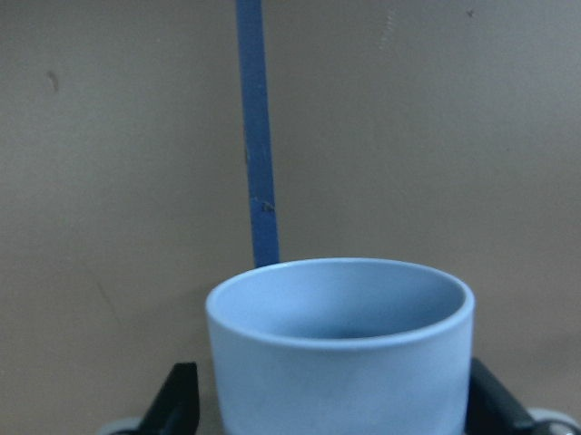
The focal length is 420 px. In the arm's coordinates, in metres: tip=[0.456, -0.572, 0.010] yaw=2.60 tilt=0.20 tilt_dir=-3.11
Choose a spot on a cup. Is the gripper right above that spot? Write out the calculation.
Cup: pixel (333, 346)
Where the gripper would land: (317, 360)
Gap right in the image ≈ -0.009 m (as if seen from straight overhead; perspective puts the point's pixel right of the landing spot)
Gap up in the image ≈ 0.025 m
Image right, in the arm's axes = (cos(yaw), sin(yaw)) = (cos(2.60), sin(2.60)) = (-0.857, 0.516)
Image up, in the arm's axes = (-sin(yaw), cos(yaw)) = (-0.516, -0.857)
Move = gap right · image right + gap up · image up = -0.009 · (-0.857, 0.516) + 0.025 · (-0.516, -0.857) = (-0.005, -0.026) m
Target = tip + move = (0.456, -0.572) + (-0.005, -0.026) = (0.451, -0.598) m
Length of the move = √((-0.005)² + (-0.026)²) = 0.026 m
Lined up (within 0.02 m)? 0.026 ≥ 0.02, so no
